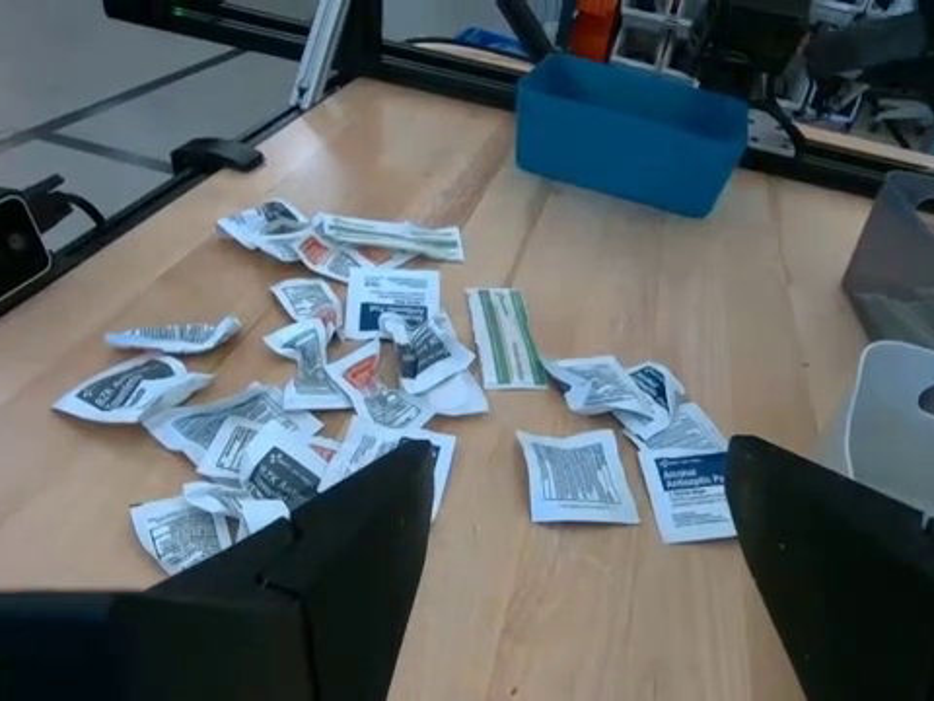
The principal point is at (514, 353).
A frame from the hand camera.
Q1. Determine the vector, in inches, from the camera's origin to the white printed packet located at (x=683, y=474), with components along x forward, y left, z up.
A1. (11.7, -3.1, -2.3)

